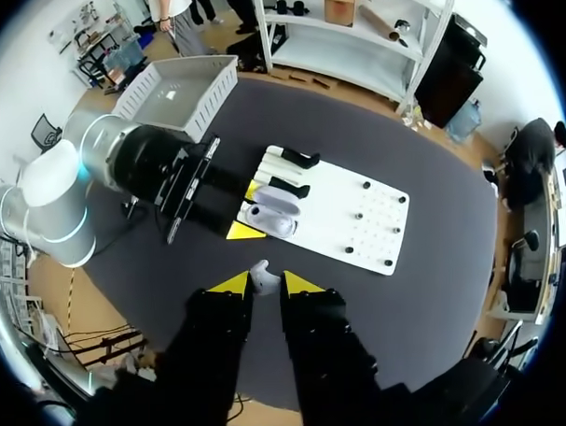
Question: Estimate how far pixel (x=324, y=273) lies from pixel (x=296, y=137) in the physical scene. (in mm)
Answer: 260 millimetres

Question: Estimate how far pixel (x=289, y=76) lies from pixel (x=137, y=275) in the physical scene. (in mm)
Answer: 1609 millimetres

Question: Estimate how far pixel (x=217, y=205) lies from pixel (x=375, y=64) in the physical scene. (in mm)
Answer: 1735 millimetres

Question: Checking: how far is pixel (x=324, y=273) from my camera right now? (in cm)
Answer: 31.6 centimetres

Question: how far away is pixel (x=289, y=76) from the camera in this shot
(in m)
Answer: 1.299 metres

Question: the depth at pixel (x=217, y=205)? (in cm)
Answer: 34.9 centimetres

